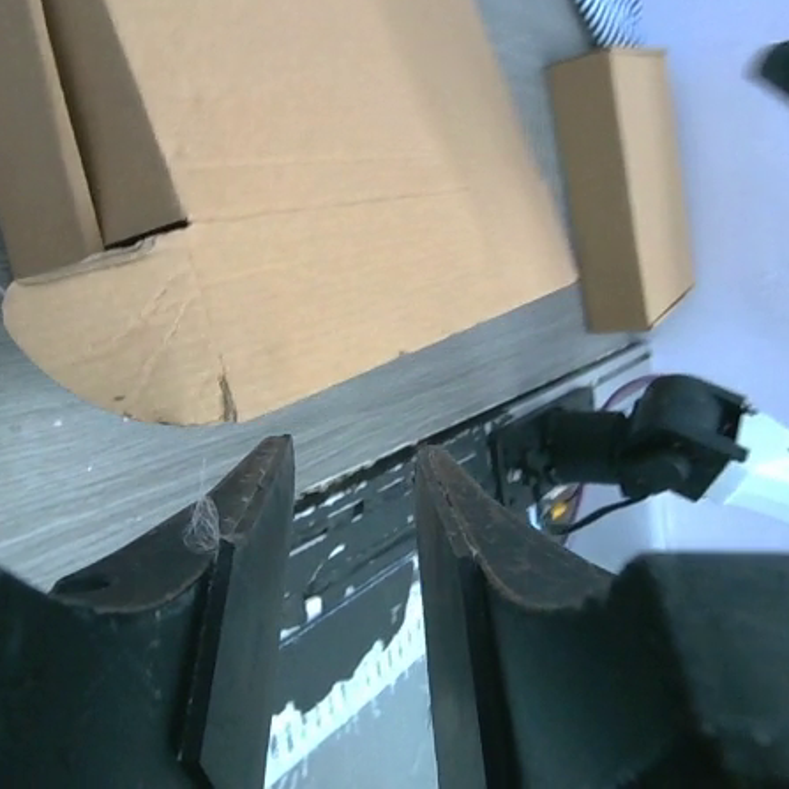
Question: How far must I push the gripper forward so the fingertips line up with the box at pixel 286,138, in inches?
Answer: roughly 5.1 inches

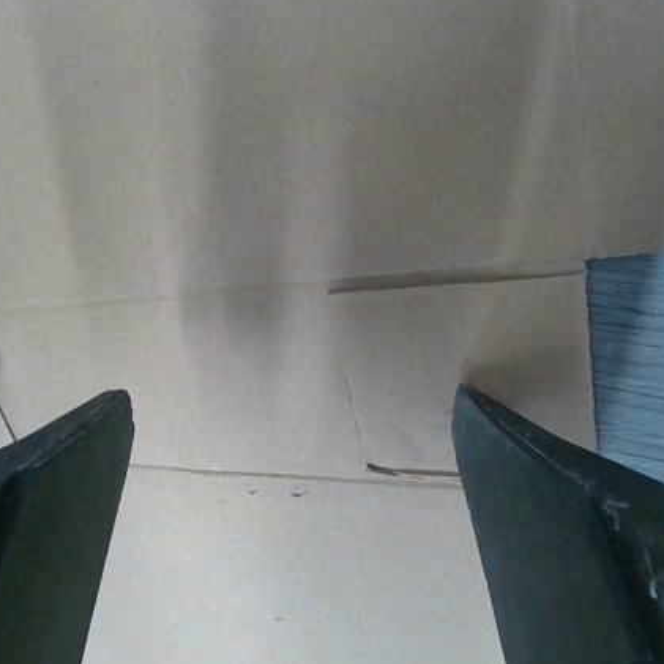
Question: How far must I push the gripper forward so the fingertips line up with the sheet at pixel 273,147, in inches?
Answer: roughly 1.4 inches

